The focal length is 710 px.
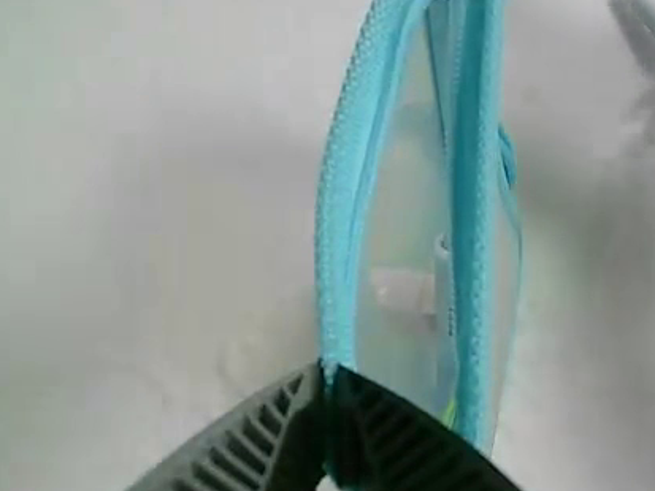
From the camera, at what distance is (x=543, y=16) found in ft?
1.205

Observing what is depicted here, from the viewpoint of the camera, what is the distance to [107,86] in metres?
0.375

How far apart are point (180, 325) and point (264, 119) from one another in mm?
109

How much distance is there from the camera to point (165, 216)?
1.150ft

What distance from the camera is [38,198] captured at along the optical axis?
36.5cm

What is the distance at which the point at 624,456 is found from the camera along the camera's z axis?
0.972 feet

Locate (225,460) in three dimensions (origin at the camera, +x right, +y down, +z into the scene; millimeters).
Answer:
(-14, 29, 98)

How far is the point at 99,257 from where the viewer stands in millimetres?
352

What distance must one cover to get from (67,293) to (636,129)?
0.286 m

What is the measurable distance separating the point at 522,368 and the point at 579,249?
0.062m

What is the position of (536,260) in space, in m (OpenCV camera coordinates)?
(0.097, 0.007, 0.329)

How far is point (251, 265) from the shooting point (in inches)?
13.32

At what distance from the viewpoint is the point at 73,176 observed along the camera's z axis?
0.364 m

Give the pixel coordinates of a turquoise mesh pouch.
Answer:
(416, 171)

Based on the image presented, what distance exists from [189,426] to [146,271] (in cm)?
7.6
